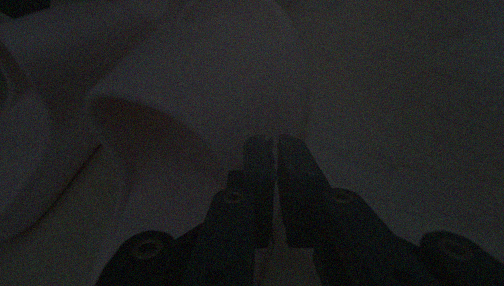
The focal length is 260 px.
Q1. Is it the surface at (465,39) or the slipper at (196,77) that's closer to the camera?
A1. Going with the slipper at (196,77).

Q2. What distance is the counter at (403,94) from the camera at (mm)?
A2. 160 millimetres or so.

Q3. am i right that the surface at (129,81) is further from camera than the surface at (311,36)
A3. no

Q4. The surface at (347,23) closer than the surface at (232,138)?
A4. no

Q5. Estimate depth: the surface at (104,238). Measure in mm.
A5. Estimated at 179 millimetres.

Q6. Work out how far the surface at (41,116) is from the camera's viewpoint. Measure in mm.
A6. The depth is 206 millimetres.

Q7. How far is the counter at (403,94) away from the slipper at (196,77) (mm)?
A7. Roughly 129 millimetres in a straight line.

